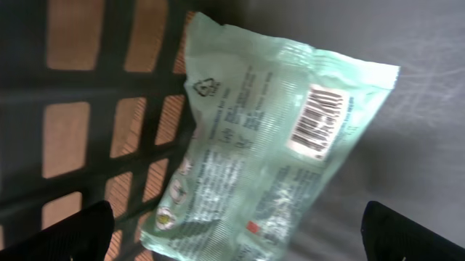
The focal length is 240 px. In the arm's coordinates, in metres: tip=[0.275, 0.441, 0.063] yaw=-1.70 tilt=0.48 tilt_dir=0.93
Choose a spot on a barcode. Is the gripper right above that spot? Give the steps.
Barcode: at (322, 117)
Where the gripper would land: (244, 198)
Error right in the picture ≈ 0.030 m
Error up in the picture ≈ 0.040 m
Picture right, in the arm's axes = (cos(yaw), sin(yaw)) = (cos(-1.70), sin(-1.70)) = (-0.129, -0.992)
Picture up, in the arm's axes = (-sin(yaw), cos(yaw)) = (0.992, -0.129)
Move = error right · picture right + error up · picture up = 0.030 · (-0.129, -0.992) + 0.040 · (0.992, -0.129) = (0.036, -0.035) m
Goal = tip + move = (0.275, 0.441) + (0.036, -0.035) = (0.311, 0.406) m
Distance to move = √(0.036² + (-0.035)²) = 0.050 m
Lined up (within 0.02 m)? 0.050 ≥ 0.02, so no
